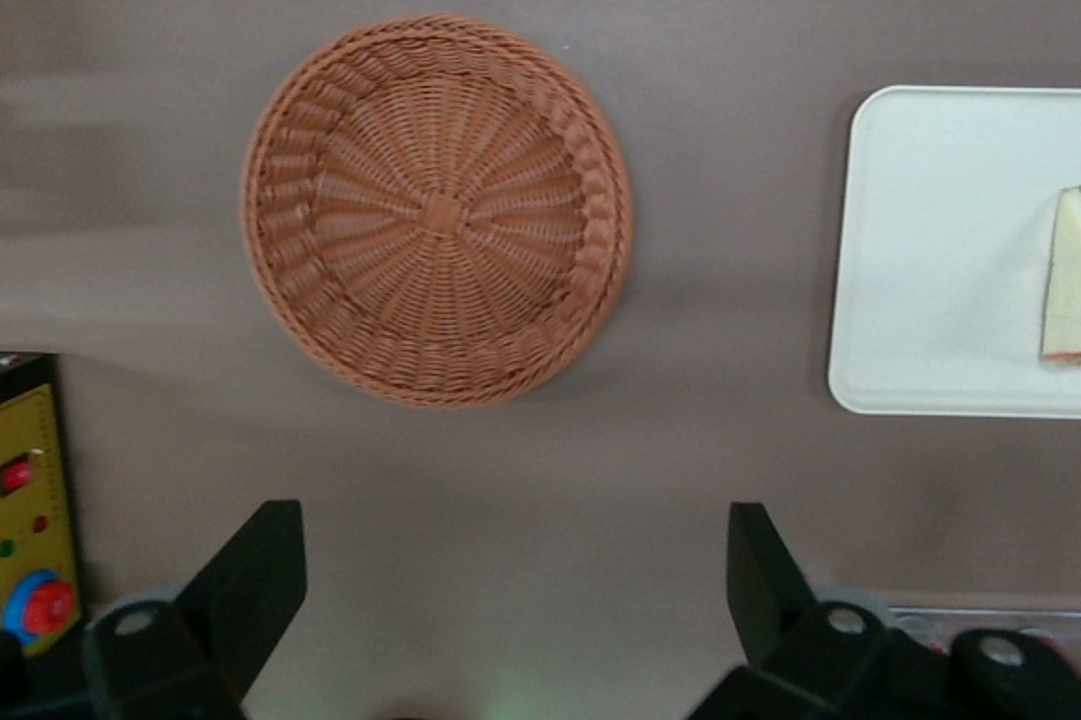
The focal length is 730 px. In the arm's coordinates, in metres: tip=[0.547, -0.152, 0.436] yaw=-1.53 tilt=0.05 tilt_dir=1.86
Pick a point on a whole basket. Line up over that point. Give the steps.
Whole basket: at (440, 210)
Spot straight below the gripper: (581, 254)
Error right in the image ≈ -0.113 m
Error up in the image ≈ 0.034 m
Image right, in the arm's axes = (cos(yaw), sin(yaw)) = (cos(-1.53), sin(-1.53)) = (0.041, -0.999)
Image up, in the arm's axes = (-sin(yaw), cos(yaw)) = (0.999, 0.041)
Move = error right × image right + error up × image up = -0.113 × (0.041, -0.999) + 0.034 × (0.999, 0.041) = (0.029, 0.114) m
Goal = tip + move = (0.547, -0.152) + (0.029, 0.114) = (0.576, -0.038) m
Distance to move = √(0.029² + 0.114²) = 0.118 m
Lined up to begin with (within 0.02 m)? 0.118 ≥ 0.02, so no
